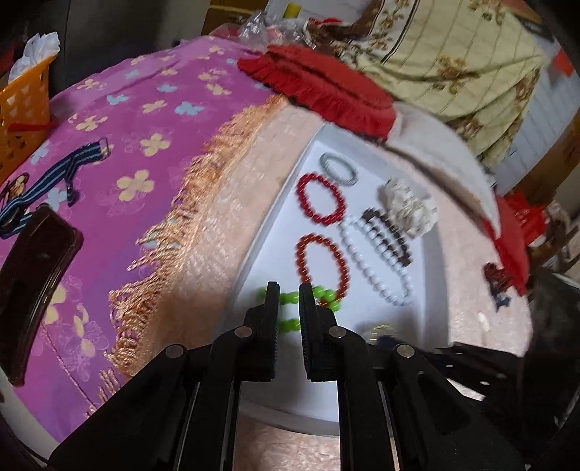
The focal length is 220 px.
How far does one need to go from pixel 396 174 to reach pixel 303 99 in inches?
8.23

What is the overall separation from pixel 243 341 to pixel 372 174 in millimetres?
319

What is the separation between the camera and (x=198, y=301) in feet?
0.47

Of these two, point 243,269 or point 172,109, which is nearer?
point 243,269

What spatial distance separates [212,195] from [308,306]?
0.14 m

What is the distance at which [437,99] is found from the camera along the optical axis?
24.61 inches

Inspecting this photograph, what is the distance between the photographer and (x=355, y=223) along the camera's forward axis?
23.6 centimetres

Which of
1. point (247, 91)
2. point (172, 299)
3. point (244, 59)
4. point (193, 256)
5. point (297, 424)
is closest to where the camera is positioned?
point (297, 424)

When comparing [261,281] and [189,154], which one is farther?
[189,154]

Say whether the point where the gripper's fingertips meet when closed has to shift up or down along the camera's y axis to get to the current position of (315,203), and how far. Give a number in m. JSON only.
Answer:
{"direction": "up", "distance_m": 0.070}

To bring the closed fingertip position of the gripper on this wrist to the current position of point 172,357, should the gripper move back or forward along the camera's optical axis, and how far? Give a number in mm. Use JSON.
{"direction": "back", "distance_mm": 68}

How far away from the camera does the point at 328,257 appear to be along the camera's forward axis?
0.662ft

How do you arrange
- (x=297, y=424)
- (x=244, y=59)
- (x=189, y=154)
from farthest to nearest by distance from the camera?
(x=244, y=59) → (x=189, y=154) → (x=297, y=424)

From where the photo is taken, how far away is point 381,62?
651mm

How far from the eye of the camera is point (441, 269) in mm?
227

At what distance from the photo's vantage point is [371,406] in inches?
1.73

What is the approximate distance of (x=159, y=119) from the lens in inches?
9.03

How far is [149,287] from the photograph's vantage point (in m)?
0.13

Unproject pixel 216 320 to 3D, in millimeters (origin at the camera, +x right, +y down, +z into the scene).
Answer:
(-49, 57, 141)

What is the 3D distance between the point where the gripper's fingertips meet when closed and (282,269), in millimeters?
51

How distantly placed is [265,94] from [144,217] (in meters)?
0.33

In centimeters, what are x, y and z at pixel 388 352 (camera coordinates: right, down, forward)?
(3.8, 4.3, 6.9)

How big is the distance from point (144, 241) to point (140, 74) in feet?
1.25

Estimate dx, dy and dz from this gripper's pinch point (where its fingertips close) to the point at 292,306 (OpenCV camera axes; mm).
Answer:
(5, 19, 35)

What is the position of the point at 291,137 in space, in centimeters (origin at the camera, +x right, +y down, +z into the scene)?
(0.6, -14.2, 29.6)

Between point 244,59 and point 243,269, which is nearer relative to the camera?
point 243,269

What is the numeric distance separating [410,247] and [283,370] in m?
0.22
